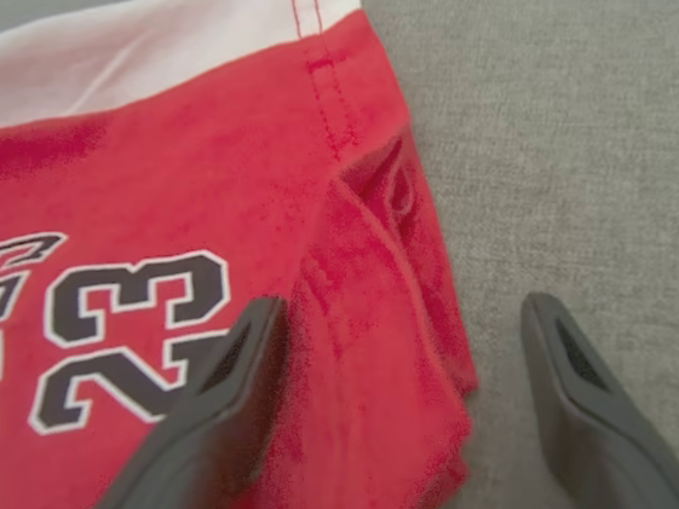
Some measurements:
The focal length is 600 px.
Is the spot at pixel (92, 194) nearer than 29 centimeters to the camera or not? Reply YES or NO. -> YES
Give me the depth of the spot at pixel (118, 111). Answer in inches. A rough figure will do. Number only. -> 6
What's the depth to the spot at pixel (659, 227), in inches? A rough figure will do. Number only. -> 4
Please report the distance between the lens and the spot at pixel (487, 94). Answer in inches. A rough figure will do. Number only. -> 6
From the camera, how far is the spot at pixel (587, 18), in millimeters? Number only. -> 157
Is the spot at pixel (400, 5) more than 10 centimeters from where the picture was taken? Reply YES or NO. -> YES
